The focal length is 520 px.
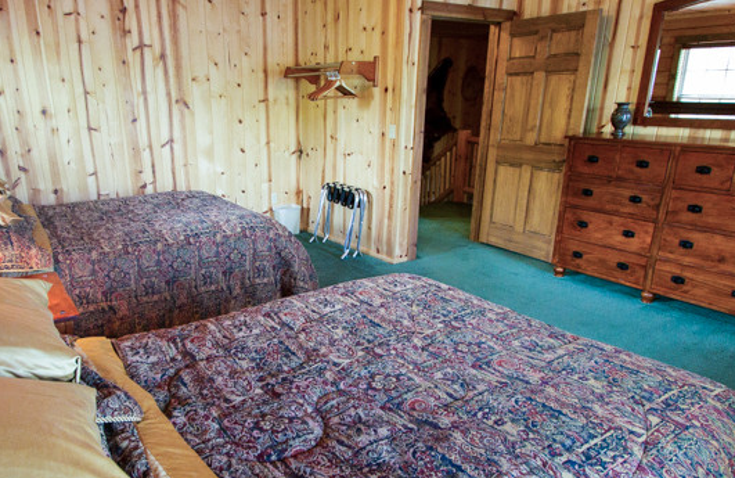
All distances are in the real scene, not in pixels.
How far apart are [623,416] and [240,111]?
4703 mm

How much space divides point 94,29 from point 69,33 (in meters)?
0.21

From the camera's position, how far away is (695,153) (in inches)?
148

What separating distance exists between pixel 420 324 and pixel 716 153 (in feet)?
9.17

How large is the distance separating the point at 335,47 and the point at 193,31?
1348 mm

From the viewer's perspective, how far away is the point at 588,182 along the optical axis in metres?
4.31

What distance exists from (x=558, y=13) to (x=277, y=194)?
3.09 m

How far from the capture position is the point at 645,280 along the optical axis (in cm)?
404

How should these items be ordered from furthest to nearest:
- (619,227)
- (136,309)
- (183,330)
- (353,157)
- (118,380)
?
(353,157) > (619,227) > (136,309) > (183,330) > (118,380)

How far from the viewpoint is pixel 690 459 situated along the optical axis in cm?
127

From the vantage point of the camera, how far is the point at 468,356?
1.68 metres

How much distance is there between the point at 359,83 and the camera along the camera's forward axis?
4.97 meters

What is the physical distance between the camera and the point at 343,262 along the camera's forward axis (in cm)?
483

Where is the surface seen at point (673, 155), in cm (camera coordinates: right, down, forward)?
(204, -54, 385)

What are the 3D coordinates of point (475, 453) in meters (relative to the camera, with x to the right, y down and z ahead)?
(0.25, 0.50, 1.20)

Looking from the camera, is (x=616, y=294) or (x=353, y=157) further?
(x=353, y=157)

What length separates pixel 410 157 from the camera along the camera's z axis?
15.5 ft

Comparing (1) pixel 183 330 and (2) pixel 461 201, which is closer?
(1) pixel 183 330

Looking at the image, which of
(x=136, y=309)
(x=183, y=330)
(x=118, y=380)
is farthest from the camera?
(x=136, y=309)

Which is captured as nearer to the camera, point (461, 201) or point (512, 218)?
point (512, 218)

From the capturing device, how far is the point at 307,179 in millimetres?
5798

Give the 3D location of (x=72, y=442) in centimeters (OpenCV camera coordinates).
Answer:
(-47, 32, 76)

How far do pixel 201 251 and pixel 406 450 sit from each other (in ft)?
7.10
